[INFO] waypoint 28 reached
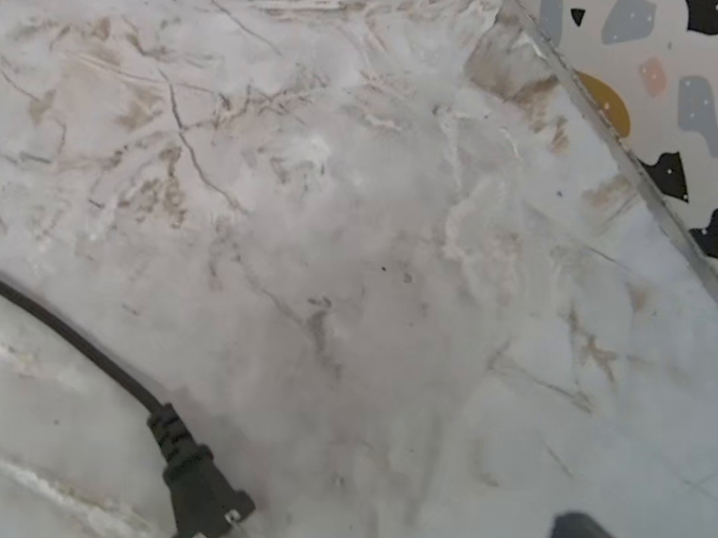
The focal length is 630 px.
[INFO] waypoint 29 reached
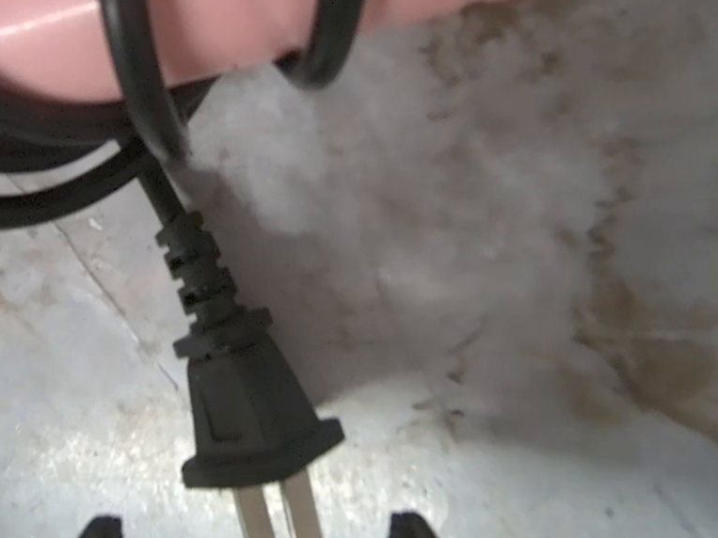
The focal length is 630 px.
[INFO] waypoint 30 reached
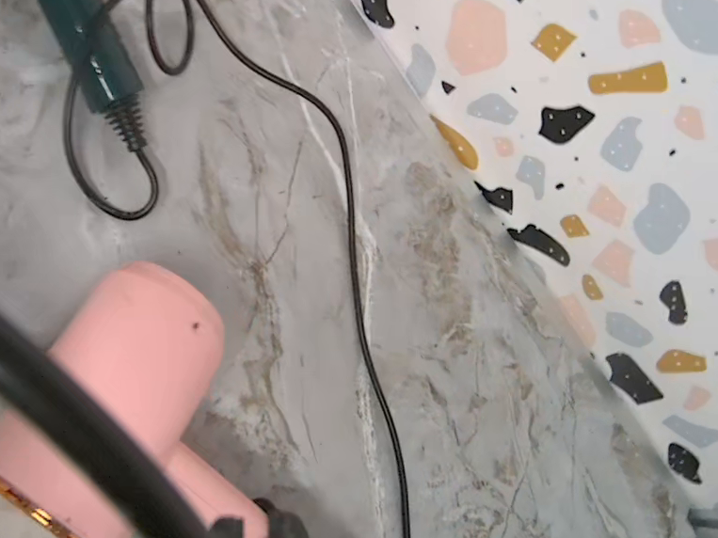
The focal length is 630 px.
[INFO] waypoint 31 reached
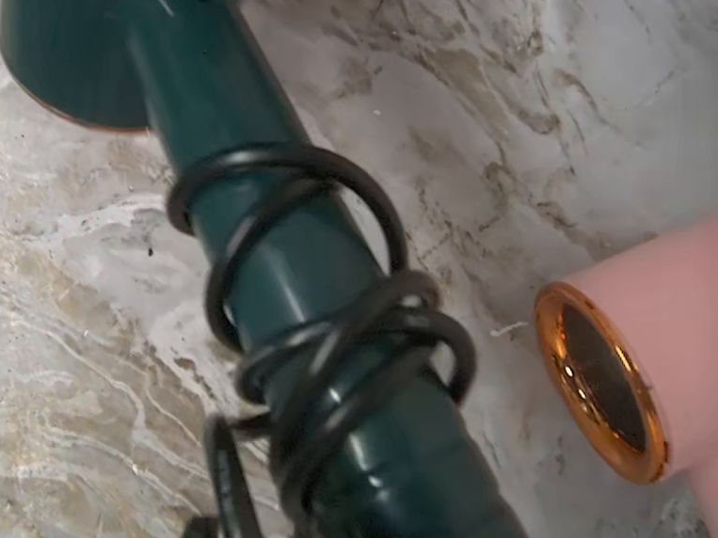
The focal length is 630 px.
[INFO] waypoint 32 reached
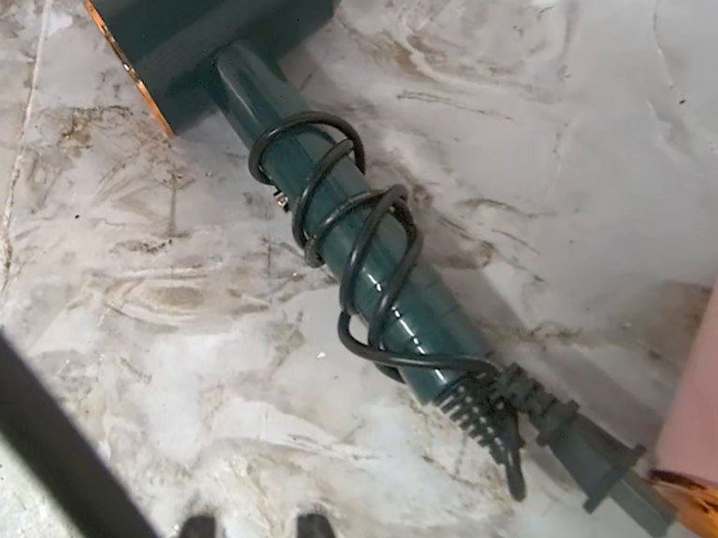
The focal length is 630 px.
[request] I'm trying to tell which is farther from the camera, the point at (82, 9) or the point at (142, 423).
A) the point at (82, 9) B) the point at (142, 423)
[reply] A)
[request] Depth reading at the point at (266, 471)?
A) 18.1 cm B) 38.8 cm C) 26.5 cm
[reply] C)
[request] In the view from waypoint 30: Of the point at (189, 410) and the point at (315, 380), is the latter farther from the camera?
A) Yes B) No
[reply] A)
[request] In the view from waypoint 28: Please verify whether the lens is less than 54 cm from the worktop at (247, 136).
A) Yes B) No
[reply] A)
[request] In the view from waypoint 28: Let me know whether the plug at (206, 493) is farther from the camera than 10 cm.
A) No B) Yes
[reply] B)
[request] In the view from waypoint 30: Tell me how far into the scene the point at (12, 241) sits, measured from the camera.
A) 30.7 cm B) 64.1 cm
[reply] A)
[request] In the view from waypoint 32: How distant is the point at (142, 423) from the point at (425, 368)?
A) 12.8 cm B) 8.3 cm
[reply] A)
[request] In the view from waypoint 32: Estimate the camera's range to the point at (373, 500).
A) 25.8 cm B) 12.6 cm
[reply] A)
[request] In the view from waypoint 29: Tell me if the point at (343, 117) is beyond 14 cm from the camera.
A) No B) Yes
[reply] A)
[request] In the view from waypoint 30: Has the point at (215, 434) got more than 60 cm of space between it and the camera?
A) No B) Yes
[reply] A)
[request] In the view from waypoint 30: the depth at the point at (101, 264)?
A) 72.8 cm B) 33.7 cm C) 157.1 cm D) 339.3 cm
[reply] B)
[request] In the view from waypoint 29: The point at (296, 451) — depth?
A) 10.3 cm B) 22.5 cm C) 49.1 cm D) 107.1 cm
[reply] A)
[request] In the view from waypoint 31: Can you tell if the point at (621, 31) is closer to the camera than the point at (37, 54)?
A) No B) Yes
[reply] A)
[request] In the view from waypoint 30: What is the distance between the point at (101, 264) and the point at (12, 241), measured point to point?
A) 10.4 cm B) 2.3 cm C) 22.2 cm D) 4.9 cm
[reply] D)
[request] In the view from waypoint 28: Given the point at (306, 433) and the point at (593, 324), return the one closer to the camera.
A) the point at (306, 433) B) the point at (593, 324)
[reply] A)
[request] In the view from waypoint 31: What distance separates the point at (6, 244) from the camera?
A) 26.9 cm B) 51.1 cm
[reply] A)
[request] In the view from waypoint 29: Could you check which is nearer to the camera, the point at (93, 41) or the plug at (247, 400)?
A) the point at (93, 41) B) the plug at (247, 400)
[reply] A)
